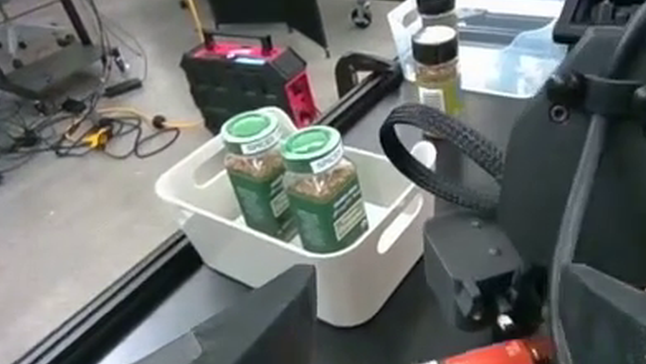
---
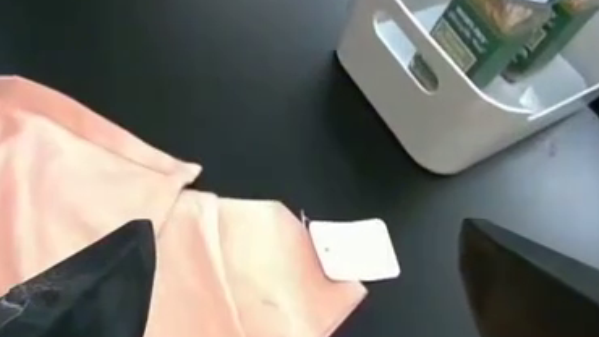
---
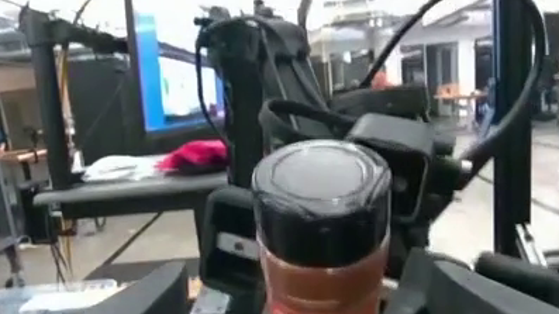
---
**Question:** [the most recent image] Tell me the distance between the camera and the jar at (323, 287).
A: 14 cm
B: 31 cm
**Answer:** A

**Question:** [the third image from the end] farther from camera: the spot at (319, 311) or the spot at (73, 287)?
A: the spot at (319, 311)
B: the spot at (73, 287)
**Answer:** B

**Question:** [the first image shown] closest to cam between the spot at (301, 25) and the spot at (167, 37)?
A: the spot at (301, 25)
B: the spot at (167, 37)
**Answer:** A

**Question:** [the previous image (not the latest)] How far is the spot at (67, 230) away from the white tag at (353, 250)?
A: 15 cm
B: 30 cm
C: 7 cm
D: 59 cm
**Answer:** A

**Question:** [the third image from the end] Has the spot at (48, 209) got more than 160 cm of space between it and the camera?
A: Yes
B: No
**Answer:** A

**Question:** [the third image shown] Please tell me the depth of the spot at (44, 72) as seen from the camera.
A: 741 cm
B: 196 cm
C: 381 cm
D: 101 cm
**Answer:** D

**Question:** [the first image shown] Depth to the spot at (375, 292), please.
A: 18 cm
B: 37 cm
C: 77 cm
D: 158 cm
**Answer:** B

